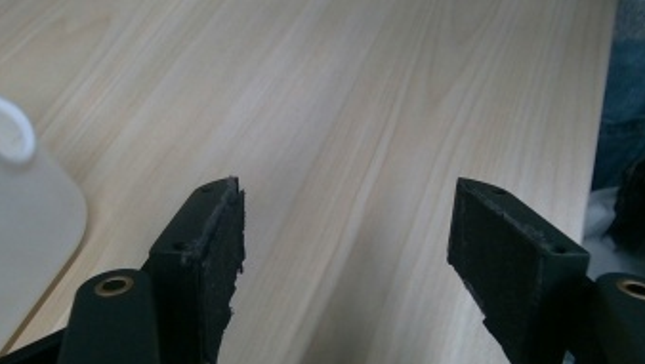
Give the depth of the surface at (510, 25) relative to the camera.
Close to 20.8 centimeters.
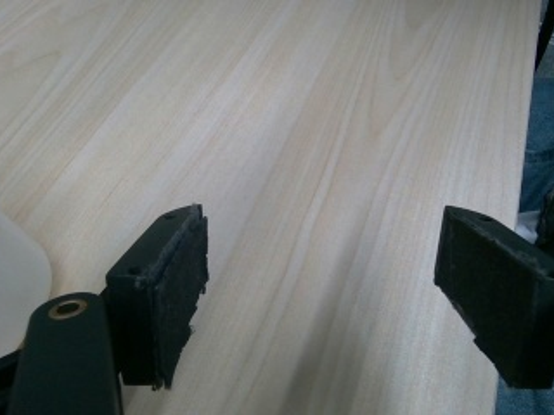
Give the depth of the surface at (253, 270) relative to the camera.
Close to 14.7 centimeters.
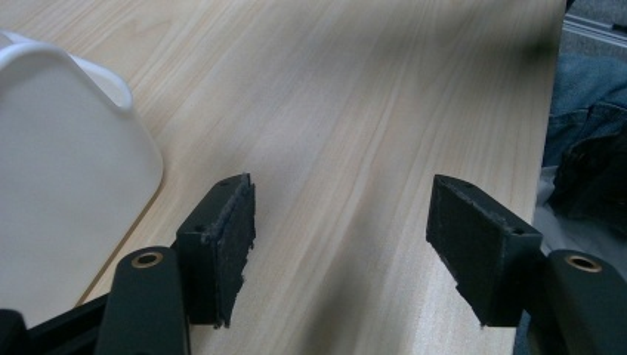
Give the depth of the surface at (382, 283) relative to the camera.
Close to 14.0 centimeters.
